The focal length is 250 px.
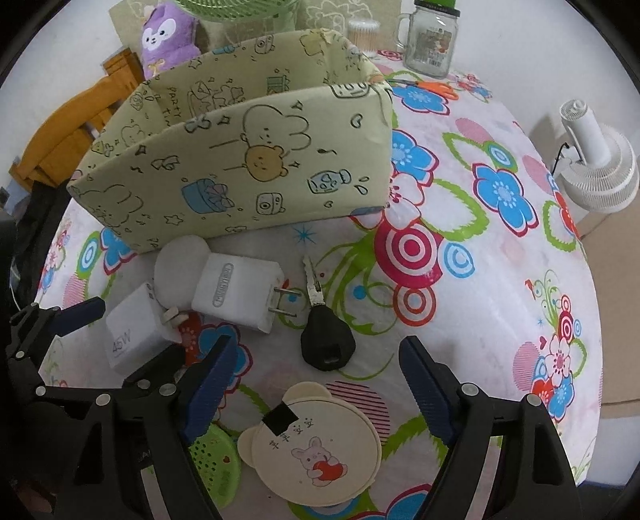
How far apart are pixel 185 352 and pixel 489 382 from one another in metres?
0.204

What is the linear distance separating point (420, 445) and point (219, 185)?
19.2 centimetres

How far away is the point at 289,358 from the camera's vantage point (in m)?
0.142

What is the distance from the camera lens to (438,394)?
2.74 inches

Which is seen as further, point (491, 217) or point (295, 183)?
point (491, 217)

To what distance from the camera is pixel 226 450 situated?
113 millimetres

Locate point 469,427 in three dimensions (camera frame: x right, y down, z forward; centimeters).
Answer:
(4.3, 4.4, 5.1)

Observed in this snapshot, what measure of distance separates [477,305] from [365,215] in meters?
0.104

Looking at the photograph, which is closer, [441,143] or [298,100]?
[298,100]

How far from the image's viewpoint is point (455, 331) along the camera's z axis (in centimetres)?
14.0

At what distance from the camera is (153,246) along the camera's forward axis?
0.165 metres

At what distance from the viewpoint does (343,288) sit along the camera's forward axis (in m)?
0.156

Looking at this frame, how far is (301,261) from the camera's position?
6.45 inches

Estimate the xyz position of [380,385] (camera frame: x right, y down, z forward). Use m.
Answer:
(0.036, 0.066, 0.132)

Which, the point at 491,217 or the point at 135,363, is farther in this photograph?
the point at 491,217

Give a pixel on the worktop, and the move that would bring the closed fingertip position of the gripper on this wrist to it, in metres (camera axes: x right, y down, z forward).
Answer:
[500,280], offset (0.136, -0.031, 0.019)

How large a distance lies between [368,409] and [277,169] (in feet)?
0.466

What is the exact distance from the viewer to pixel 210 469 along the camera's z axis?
107 mm
